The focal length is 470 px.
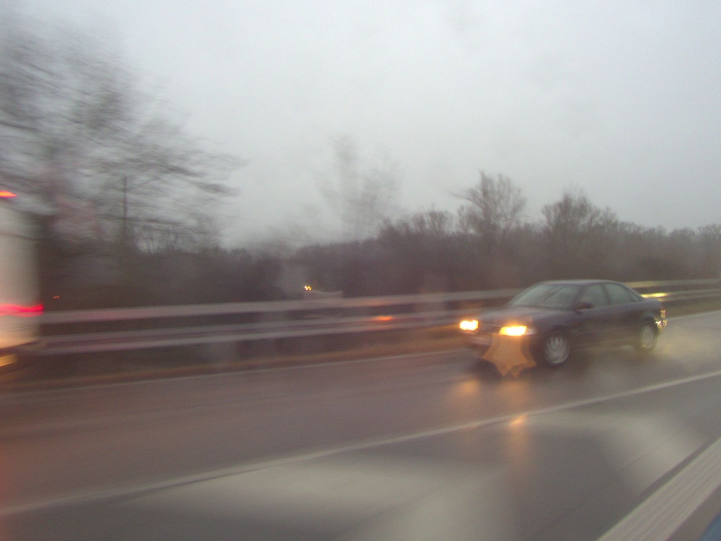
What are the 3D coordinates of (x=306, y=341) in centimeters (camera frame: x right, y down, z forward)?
(-153, 196, 1342)

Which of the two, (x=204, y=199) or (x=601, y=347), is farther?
(x=204, y=199)

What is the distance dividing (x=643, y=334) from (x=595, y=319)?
45.1 inches

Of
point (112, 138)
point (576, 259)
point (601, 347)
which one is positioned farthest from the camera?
point (576, 259)

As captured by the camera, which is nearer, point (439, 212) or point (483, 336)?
point (483, 336)

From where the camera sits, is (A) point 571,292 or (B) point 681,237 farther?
(B) point 681,237

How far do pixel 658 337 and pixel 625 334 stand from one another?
1.35 meters

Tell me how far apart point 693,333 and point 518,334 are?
6125 millimetres

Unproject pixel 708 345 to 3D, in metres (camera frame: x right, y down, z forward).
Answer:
(6.93, 1.43, 9.06)

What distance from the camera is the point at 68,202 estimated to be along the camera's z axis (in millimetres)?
16436

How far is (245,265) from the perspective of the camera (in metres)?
13.7

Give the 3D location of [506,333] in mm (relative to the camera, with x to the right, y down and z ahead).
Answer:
(2451, 1004, 7736)

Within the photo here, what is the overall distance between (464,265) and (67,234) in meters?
13.7

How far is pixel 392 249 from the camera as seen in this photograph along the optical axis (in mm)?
15314

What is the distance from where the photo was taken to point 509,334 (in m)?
7.61

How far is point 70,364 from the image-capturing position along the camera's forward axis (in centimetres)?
1173

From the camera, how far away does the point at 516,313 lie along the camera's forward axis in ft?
25.5

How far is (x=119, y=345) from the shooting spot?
8677mm

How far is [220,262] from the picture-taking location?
42.2 ft

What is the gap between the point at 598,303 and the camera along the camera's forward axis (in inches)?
310

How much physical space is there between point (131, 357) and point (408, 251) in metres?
9.60

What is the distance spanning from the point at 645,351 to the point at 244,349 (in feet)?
31.8

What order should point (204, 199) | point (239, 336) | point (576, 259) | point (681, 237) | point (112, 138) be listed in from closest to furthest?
point (112, 138), point (239, 336), point (204, 199), point (576, 259), point (681, 237)
